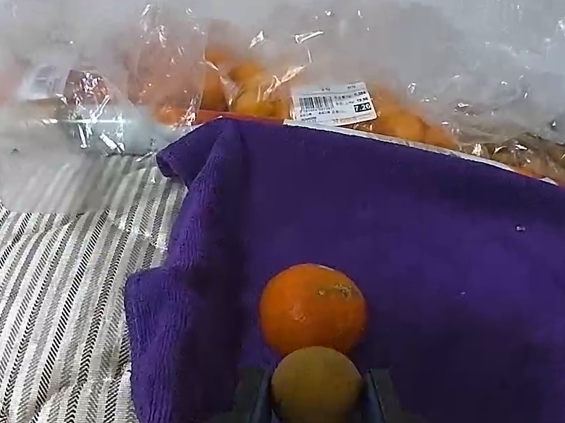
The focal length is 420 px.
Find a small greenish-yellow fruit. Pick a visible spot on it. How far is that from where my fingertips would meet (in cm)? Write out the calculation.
Where the fingertips would meet: at (317, 382), depth ≈ 13.1 cm
Small greenish-yellow fruit: at (316, 388), depth ≈ 10.7 cm
Ahead = object depth − fingertip depth = 10.7 − 13.1 = -2.4 cm
Right of the fingertips ≈ 0.0 cm
Down from the fingertips ≈ -0.5 cm
Total distance = √(ahead² + right² + down²) = √((-2.4)² + 0.0² + (-0.5)²) = 2.5 cm
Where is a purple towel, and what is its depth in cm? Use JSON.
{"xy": [460, 244], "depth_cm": 24.3}
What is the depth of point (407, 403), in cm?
16.3
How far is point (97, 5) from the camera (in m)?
0.224
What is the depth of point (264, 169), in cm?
22.5
